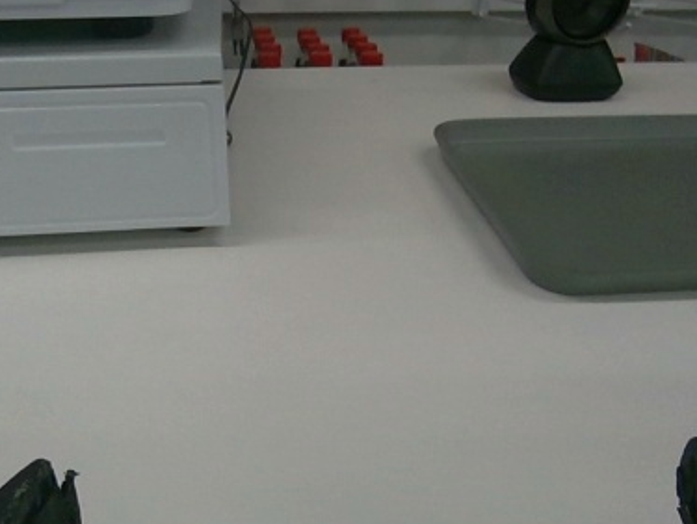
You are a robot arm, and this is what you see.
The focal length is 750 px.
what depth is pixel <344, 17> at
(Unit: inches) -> Roughly 51.5in from the viewpoint.
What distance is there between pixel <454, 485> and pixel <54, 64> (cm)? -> Straight line: 28.6cm.
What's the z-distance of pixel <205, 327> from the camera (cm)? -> It's about 36.7cm away.
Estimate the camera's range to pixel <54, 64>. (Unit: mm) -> 382mm, roughly.
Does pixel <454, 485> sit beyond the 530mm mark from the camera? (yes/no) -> no
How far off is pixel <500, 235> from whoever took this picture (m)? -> It's roughly 0.458m from the lens.
